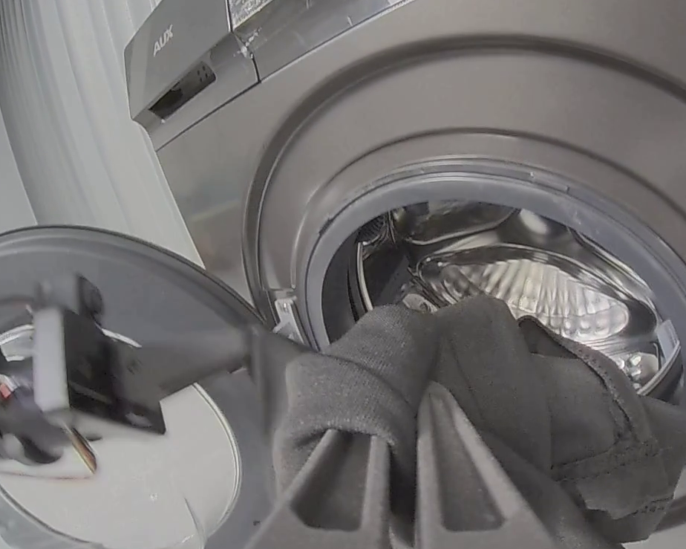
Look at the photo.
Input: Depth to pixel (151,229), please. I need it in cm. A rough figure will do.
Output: roughly 154cm
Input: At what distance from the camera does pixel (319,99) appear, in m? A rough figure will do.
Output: roughly 0.23m
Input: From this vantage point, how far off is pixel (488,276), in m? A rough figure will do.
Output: roughly 0.57m
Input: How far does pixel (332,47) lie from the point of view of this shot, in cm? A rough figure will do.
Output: roughly 20cm
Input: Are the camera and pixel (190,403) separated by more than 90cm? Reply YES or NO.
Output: NO
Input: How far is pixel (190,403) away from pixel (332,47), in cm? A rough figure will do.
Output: roughly 34cm
